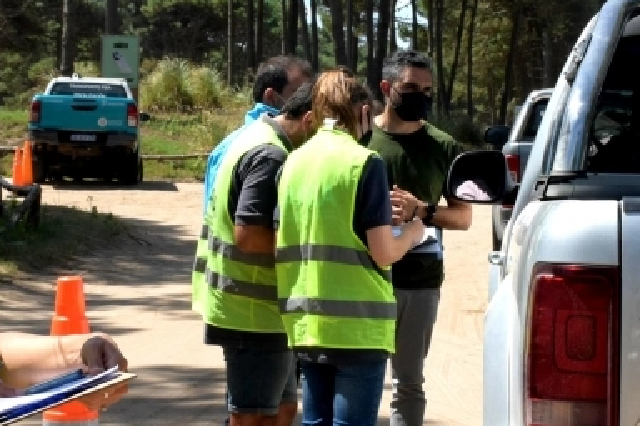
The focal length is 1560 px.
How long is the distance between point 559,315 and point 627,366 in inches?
7.6

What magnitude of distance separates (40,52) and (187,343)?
59968 millimetres

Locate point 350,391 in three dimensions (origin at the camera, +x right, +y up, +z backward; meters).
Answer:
(0.11, -0.63, -5.51)

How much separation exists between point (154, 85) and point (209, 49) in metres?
37.1

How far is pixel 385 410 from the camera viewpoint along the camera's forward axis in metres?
9.55

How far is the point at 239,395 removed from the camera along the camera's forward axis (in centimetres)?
601

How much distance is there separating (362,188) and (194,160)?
88.9 feet

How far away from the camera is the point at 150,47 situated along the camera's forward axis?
79.3 meters

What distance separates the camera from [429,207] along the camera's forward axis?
20.5 feet

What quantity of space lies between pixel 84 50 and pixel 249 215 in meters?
69.6

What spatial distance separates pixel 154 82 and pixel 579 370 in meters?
39.3

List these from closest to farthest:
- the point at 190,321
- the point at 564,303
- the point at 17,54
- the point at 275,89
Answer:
the point at 564,303 < the point at 275,89 < the point at 190,321 < the point at 17,54

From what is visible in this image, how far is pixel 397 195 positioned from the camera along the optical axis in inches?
232

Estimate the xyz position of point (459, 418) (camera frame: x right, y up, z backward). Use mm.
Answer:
(841, -1244, -9425)

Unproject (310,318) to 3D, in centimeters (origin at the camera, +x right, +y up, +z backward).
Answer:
(-3, -37, -551)

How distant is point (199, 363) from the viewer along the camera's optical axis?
11.3 m

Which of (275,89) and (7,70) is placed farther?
(7,70)

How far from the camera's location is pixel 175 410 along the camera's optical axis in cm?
954

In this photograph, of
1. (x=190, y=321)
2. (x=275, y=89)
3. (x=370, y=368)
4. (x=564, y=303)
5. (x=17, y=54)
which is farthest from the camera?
(x=17, y=54)

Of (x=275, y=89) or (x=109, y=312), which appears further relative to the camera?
(x=109, y=312)

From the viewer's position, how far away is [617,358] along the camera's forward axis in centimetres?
355

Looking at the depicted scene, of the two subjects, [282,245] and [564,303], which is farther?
[282,245]

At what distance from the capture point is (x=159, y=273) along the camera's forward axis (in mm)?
17351
